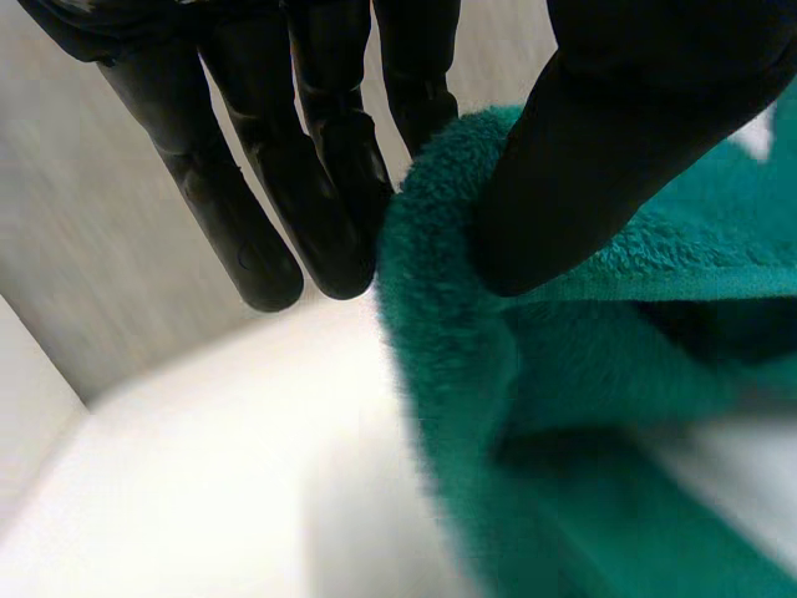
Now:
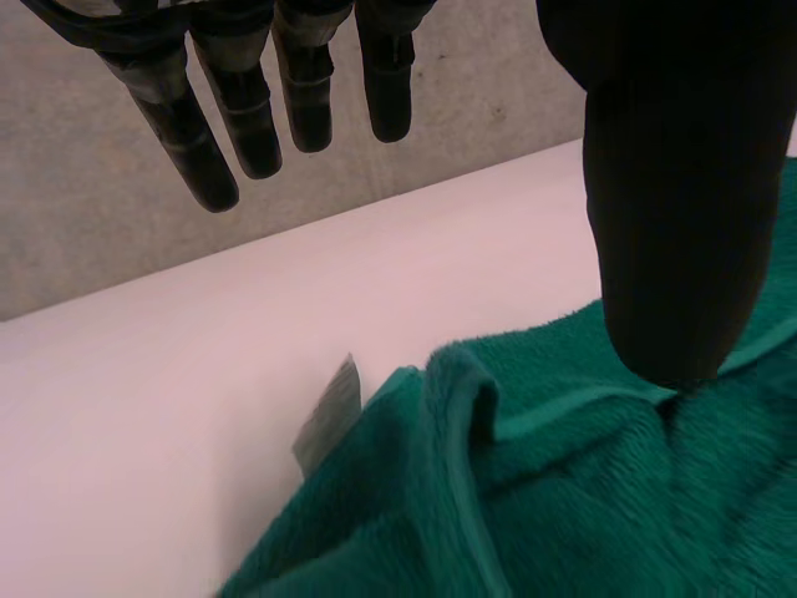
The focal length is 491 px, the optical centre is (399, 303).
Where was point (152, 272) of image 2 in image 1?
[242, 329]
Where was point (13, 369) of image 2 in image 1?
[136, 430]
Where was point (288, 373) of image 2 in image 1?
[380, 421]
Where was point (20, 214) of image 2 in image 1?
[130, 291]
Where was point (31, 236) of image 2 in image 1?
[140, 308]
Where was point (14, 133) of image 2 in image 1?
[123, 222]
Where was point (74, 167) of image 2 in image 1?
[171, 244]
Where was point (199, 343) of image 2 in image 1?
[295, 396]
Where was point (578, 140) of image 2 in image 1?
hidden
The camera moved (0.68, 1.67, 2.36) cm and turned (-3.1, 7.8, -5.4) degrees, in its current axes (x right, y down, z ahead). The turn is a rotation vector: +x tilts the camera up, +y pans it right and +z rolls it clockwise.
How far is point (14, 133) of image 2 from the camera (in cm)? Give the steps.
Match in image 1: (123, 222)
Lens distortion: small
With the camera's turn undone = (123, 222) rotated by (3.1, -7.8, 5.4) degrees = (34, 154)
Parallax in y = 154 - 133 = 21 px
Pixels from centre = 154 - 303 = -149 px
Depth = (focal length · move down - pixels from centre · move ahead) / parallax = (491 · 1.67 - (-149) · 2.36) / 21 = (819.97 - (-351.64)) / 21 = 1171.61 / 21 = 55.8 cm
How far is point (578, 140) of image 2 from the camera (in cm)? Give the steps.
Match in image 1: hidden, so can't triangulate
Estimated depth ≈ 78.7 cm
